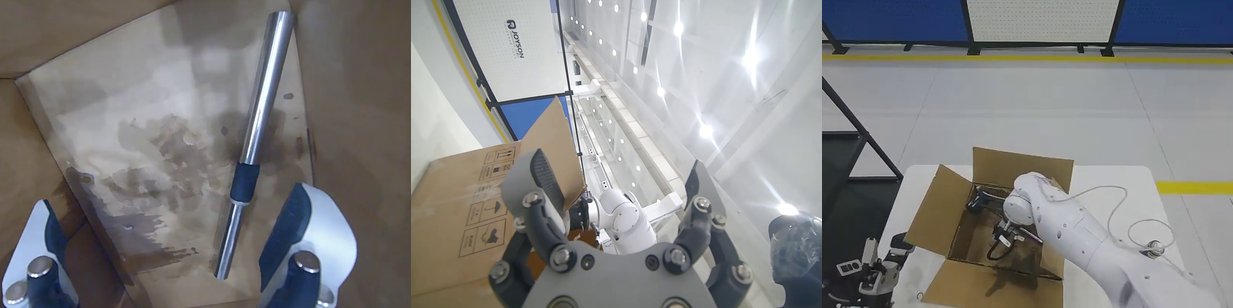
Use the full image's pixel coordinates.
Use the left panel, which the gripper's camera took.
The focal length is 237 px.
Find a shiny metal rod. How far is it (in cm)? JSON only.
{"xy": [263, 104], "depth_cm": 16.5}
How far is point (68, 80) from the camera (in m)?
0.189
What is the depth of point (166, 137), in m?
0.202
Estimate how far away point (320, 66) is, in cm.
14.2
